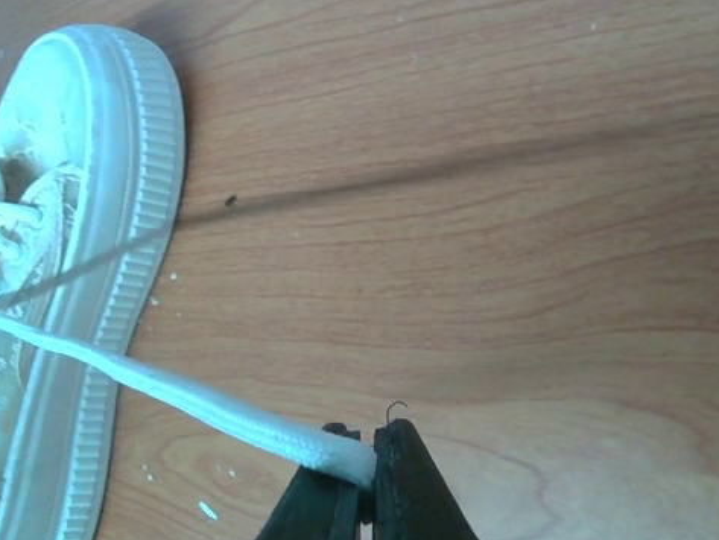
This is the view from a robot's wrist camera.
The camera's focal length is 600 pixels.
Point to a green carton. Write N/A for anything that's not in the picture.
N/A
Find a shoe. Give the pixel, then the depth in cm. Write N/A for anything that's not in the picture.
23,378, 22.6 cm
